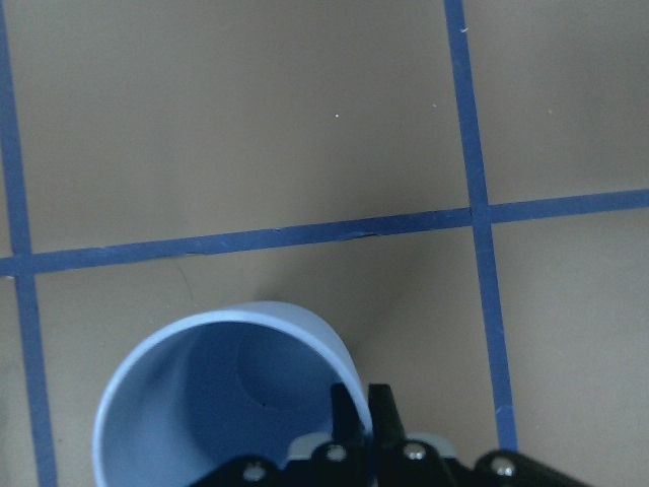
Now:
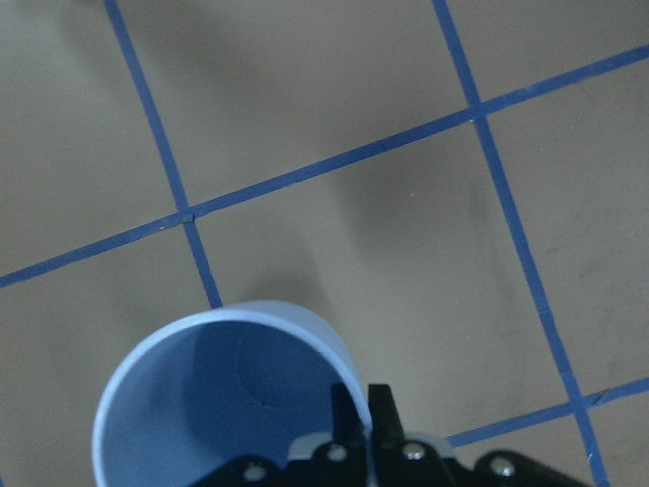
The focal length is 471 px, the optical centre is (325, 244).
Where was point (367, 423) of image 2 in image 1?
on the gripper
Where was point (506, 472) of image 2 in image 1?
on the gripper
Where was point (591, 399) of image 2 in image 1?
out of view
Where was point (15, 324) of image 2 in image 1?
out of view
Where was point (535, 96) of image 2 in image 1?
[107, 265]
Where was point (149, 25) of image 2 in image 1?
out of view
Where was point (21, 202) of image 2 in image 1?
out of view
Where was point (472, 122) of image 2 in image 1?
[7, 280]
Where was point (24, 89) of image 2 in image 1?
out of view
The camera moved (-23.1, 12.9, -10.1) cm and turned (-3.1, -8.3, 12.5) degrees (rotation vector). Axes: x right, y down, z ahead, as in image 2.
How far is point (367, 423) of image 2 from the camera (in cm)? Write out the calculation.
Same point in image 1: it moves with the camera, so can't triangulate
Estimated depth ≈ 13.7 cm
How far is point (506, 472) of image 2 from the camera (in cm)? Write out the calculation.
Same point in image 1: it moves with the camera, so can't triangulate
Estimated depth ≈ 10.2 cm
